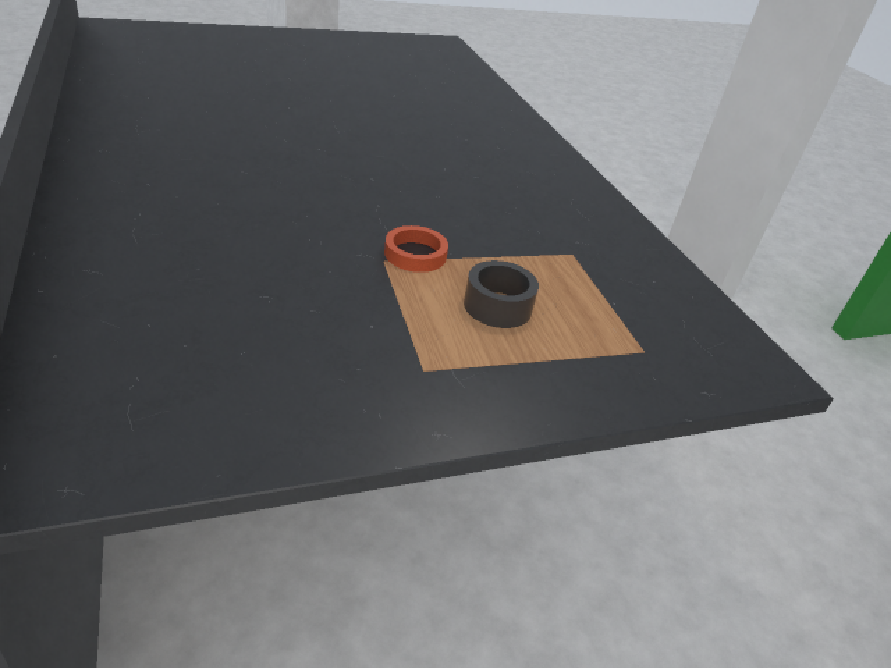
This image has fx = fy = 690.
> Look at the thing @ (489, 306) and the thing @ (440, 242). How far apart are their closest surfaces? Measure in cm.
7.2
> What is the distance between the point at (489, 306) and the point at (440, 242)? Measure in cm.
18.4
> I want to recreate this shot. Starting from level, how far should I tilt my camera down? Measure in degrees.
38
